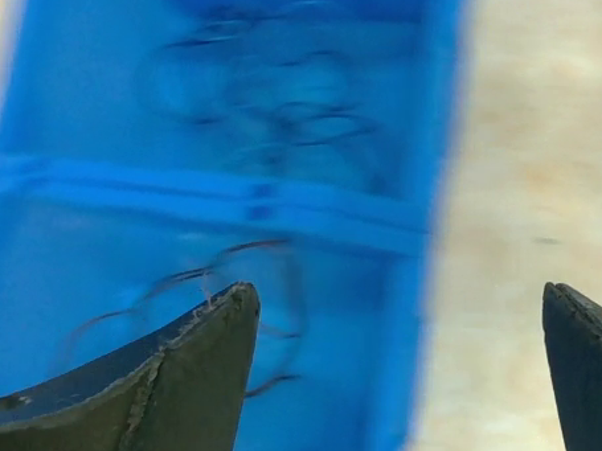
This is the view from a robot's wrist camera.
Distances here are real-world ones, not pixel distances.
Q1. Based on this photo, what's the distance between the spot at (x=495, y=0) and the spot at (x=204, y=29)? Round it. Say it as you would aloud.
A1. twenty centimetres

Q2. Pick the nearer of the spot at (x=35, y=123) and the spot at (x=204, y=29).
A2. the spot at (x=35, y=123)

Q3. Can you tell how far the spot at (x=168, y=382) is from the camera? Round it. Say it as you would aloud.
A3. ten centimetres

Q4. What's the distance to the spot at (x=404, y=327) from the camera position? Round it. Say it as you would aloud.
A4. twenty-nine centimetres

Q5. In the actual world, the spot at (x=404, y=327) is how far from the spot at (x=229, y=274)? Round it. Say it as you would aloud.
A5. fifteen centimetres

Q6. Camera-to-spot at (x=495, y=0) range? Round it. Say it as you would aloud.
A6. thirty-four centimetres

